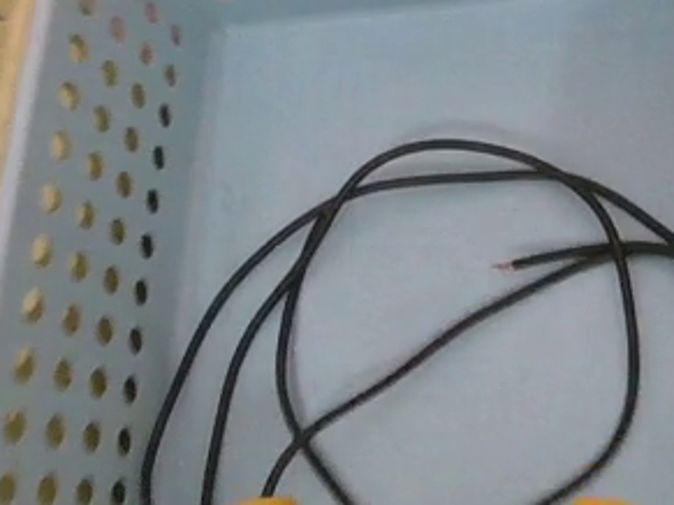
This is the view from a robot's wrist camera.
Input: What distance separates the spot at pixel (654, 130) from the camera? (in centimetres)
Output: Around 26.9 centimetres.
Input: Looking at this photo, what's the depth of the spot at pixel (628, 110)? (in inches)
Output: Somewhere near 10.8 inches.
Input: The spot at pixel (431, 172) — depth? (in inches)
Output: 11.4 inches, roughly.
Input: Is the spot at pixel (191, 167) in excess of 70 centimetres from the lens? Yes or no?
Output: no
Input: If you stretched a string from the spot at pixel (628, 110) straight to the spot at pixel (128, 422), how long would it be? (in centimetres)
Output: Close to 17.9 centimetres.
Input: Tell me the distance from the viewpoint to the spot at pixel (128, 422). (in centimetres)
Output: Estimated at 27.9 centimetres.
